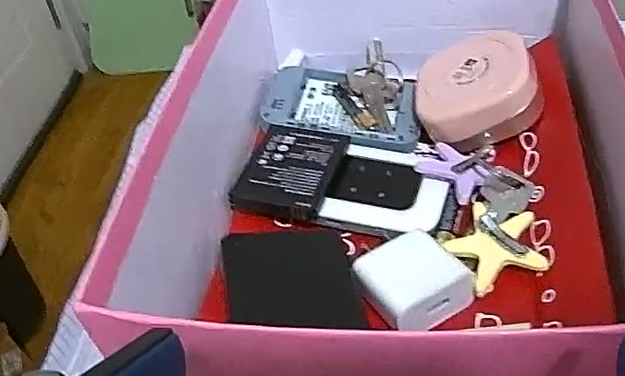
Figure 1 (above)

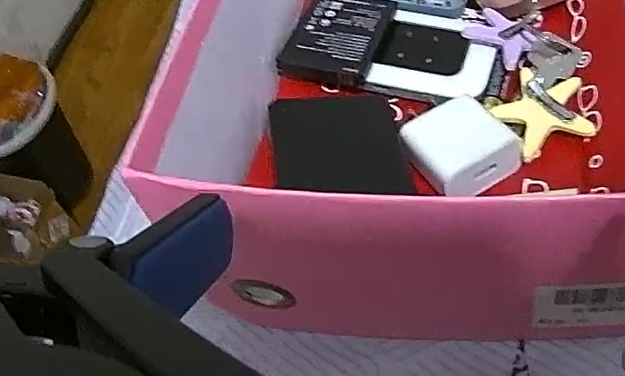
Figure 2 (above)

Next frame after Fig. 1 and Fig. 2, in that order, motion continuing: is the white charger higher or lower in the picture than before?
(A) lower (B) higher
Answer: (B)
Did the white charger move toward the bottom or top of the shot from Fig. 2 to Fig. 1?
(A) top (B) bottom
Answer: (B)
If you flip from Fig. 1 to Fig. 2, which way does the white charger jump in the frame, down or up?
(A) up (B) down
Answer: (A)
